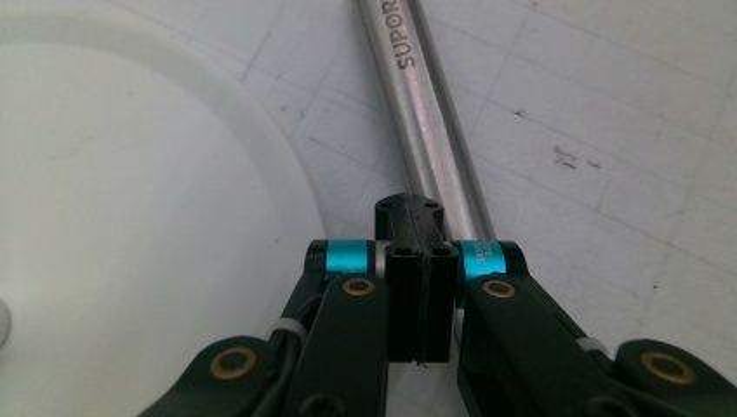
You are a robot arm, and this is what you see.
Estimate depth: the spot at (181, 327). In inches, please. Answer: About 4.2 in.
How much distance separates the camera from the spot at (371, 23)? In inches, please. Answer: About 5.2 in.
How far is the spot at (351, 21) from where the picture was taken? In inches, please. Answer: About 5.3 in.
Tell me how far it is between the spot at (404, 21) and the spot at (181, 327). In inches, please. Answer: About 4.8 in.
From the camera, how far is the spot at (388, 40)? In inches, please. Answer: About 5.1 in.
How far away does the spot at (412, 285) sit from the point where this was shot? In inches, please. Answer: About 2.9 in.
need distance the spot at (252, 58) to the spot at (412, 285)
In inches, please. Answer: About 4.0 in.
